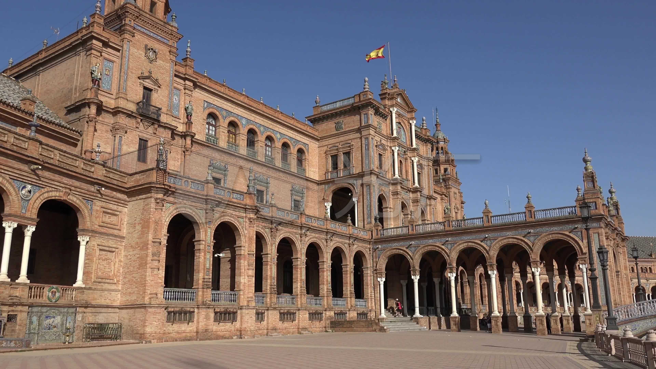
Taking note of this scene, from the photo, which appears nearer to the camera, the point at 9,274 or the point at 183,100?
the point at 9,274

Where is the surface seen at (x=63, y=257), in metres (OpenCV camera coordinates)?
(-12.48, 3.45, 25.42)

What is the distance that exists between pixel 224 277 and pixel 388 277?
18.8 metres

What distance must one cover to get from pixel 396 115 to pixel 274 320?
2399 centimetres

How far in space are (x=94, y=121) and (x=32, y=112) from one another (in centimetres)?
292

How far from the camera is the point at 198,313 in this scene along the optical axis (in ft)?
83.7

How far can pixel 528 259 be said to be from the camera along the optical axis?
130 feet

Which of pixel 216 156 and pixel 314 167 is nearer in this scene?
pixel 216 156

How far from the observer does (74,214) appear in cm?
2589

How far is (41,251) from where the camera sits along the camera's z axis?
24.7 meters

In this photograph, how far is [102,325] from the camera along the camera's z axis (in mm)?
22641

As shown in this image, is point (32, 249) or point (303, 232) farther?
point (303, 232)

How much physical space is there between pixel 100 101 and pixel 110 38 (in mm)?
4031

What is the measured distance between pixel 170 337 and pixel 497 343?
564 inches

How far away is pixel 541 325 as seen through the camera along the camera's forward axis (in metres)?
32.5

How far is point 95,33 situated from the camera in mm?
28891

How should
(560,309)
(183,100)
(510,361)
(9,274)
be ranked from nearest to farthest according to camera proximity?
(510,361) → (9,274) → (183,100) → (560,309)

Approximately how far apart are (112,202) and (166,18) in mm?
15392

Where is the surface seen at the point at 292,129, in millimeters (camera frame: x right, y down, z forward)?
(-2902, -4561, 44375)

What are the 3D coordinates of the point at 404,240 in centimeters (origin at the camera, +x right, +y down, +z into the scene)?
(584, 427, 4112)

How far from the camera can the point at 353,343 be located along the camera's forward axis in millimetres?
22844

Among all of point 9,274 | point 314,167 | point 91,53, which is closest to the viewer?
point 9,274

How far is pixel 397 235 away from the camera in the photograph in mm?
41406
